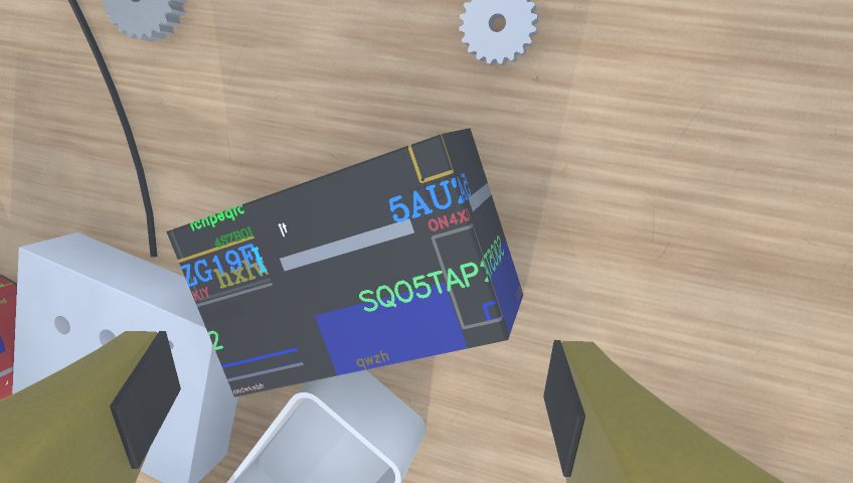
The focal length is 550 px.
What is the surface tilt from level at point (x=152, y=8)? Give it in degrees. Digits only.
0

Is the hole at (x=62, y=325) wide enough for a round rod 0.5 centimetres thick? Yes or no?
Yes.

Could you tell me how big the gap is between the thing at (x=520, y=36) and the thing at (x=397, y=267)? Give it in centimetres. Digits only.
2.6

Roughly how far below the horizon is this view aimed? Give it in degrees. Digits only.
69

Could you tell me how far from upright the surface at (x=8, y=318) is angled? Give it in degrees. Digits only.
0

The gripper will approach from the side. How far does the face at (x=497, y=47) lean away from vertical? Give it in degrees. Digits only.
90

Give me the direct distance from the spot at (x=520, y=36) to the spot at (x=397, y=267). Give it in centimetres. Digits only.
9.6

